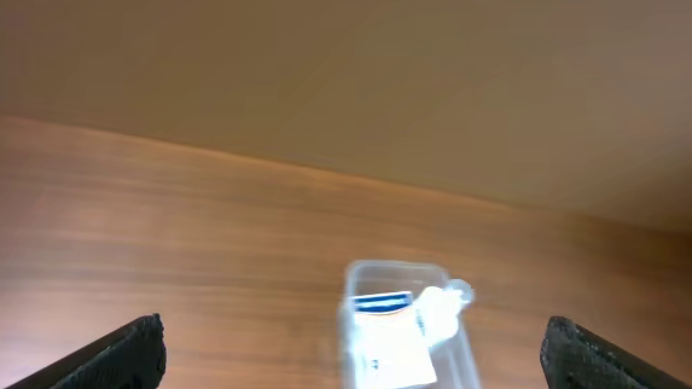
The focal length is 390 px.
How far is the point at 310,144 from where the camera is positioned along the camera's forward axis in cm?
65.9

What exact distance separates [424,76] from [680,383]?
0.54 metres

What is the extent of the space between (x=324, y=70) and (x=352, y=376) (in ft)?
1.34

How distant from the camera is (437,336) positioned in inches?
17.64

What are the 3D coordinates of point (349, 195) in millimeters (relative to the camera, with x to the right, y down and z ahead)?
(7, 1, 677)

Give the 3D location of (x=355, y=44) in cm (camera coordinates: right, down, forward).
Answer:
(1.3, -20.2, 52.7)

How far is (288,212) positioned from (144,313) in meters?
0.24

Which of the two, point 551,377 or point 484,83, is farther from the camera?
point 484,83

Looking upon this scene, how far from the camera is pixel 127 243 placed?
0.52 meters

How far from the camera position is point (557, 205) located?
766mm

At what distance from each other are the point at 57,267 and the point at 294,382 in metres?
0.32

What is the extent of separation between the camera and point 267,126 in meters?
0.63

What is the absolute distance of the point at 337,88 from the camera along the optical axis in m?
0.58

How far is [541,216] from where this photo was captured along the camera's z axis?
768mm

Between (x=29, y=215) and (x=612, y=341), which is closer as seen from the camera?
(x=29, y=215)

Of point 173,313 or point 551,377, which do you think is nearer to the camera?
point 551,377

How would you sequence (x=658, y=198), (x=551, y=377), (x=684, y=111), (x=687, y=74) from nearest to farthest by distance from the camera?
(x=551, y=377), (x=687, y=74), (x=684, y=111), (x=658, y=198)

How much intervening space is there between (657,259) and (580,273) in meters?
0.23

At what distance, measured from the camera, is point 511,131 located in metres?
0.63

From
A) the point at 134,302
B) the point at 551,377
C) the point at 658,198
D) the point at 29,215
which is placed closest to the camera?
the point at 551,377

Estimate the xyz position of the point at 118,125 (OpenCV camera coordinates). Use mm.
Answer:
(-364, -111, 635)

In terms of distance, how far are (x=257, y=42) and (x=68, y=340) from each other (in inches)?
16.53

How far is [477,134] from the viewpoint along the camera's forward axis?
63.9 centimetres
